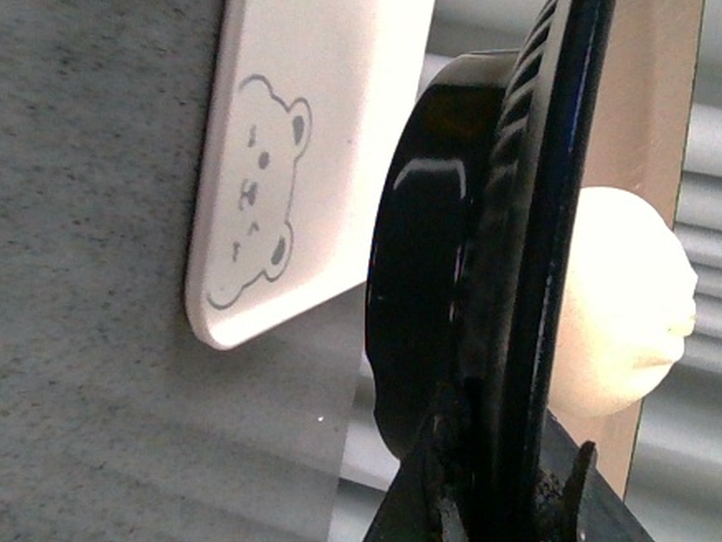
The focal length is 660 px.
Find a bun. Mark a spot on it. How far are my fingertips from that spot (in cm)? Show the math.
Where the fingertips would meet: at (464, 400), depth ≈ 10.0 cm
Bun: at (627, 296), depth ≈ 14.4 cm
Ahead = object depth - fingertip depth = 14.4 - 10.0 = 4.4 cm
Right of the fingertips ≈ 3.9 cm
Down from the fingertips ≈ -1.3 cm
Total distance = √(ahead² + right² + down²) = √(4.4² + 3.9² + (-1.3)²) = 6.0 cm
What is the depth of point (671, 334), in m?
0.15
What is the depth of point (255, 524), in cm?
44.2
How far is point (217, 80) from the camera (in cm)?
27.0
